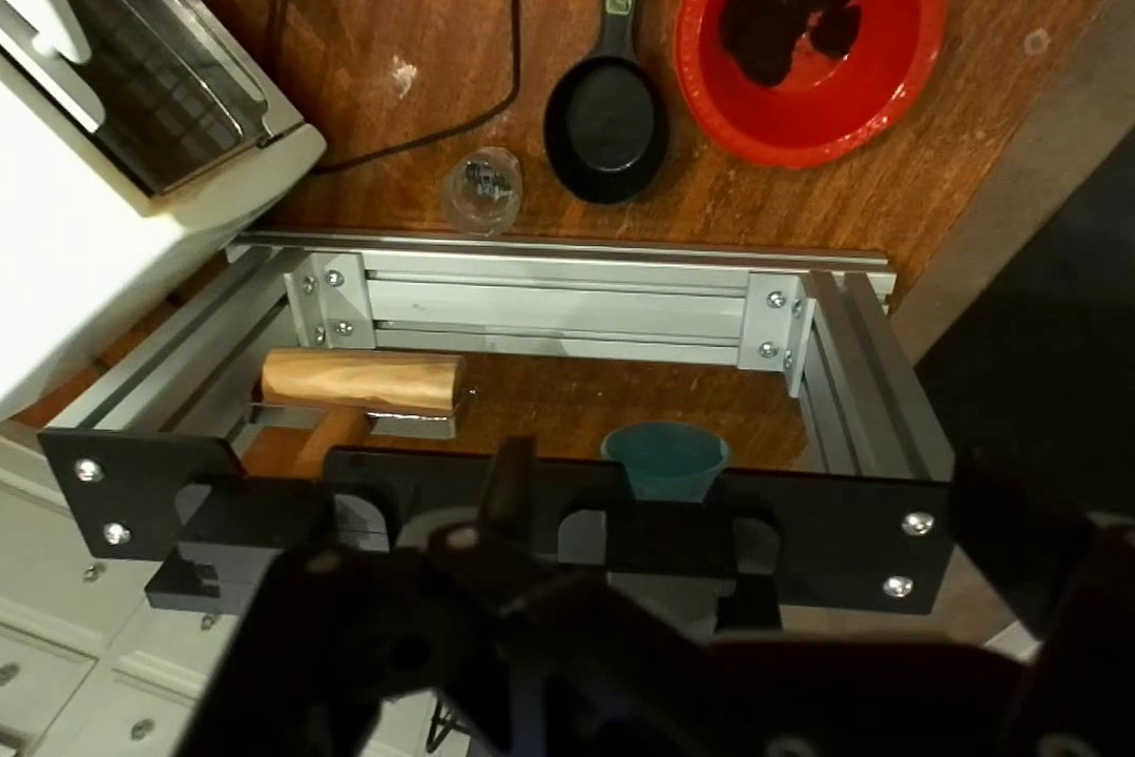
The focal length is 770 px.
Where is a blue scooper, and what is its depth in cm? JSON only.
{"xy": [665, 456], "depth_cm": 40.8}
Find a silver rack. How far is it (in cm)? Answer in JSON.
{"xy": [557, 306], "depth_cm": 55.3}
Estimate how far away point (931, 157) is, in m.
0.517
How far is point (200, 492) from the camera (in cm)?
35.2
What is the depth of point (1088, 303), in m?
1.405
